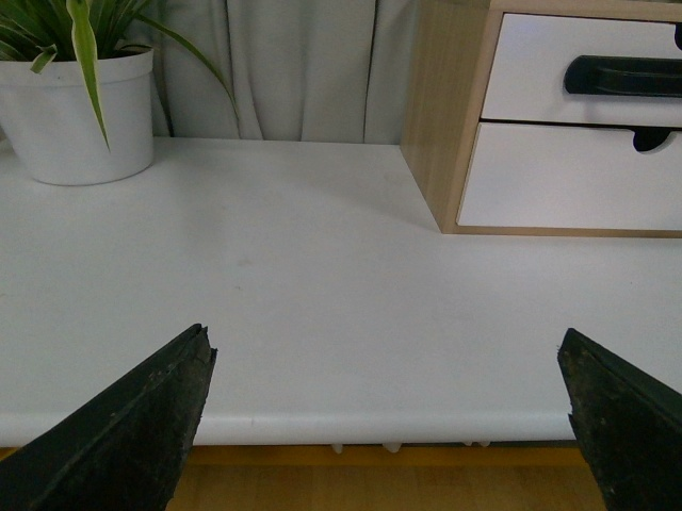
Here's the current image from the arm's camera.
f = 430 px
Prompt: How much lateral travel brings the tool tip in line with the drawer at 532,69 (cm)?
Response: 14.5 to the right

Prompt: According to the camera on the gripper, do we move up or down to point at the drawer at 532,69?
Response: up

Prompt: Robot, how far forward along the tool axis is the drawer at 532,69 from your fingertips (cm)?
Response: 29.3

